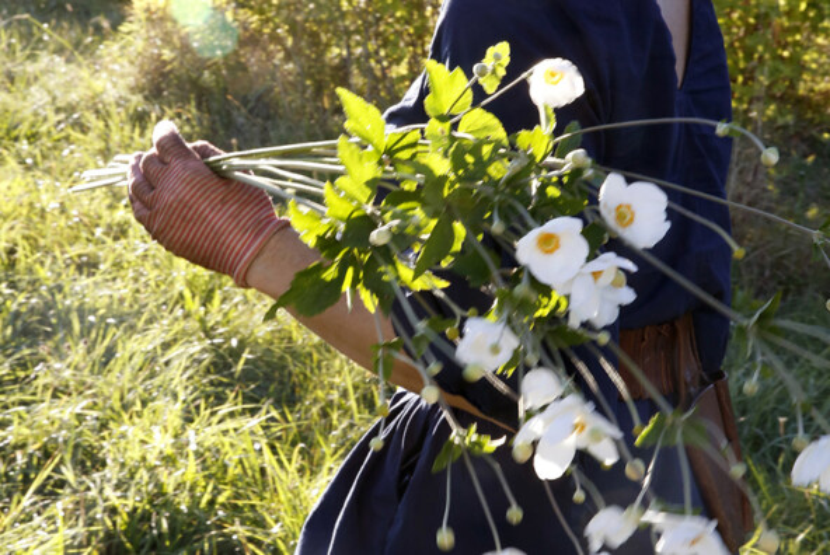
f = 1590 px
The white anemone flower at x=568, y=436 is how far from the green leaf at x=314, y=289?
Just about 22.2 cm.
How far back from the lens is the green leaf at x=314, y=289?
118.5 cm, roughly.
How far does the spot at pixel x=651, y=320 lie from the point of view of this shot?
It's roughly 156.5 cm from the lens.
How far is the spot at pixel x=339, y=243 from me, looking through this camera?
Close to 118.5 cm.
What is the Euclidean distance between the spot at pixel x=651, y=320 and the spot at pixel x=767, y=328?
The distance is about 40.9 cm.
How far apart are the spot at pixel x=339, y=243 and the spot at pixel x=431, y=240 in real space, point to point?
7.6 cm
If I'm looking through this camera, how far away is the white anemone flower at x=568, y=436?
The white anemone flower at x=568, y=436 sits about 110.9 cm away.
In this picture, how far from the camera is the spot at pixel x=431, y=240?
Around 115.0 cm.
